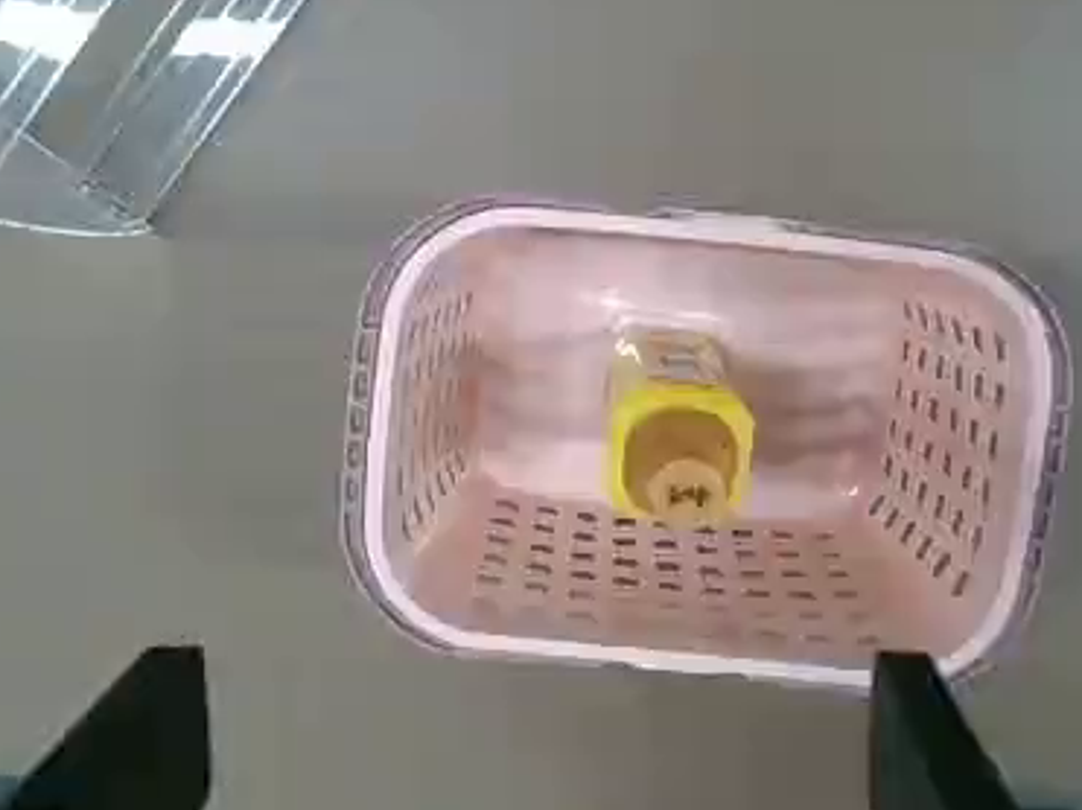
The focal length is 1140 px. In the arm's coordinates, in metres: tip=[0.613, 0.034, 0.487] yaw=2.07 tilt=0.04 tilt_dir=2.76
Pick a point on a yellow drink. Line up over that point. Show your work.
Yellow drink: at (678, 432)
Going straight down, the gripper lands at: (580, 304)
Offset right in the image ≈ 0.040 m
Offset up in the image ≈ -0.033 m
Image right, in the arm's axes = (cos(yaw), sin(yaw)) = (cos(2.07), sin(2.07)) = (-0.479, 0.878)
Image up, in the arm's axes = (-sin(yaw), cos(yaw)) = (-0.878, -0.479)
Move = offset right × image right + offset up × image up = 0.040 × (-0.479, 0.878) + (-0.033) × (-0.878, -0.479) = (0.010, 0.051) m
New position = tip + move = (0.613, 0.034) + (0.010, 0.051) = (0.623, 0.085) m
Length of the move = √(0.010² + 0.051²) = 0.052 m
Already lined up (within 0.02 m)? 0.052 ≥ 0.02, so no
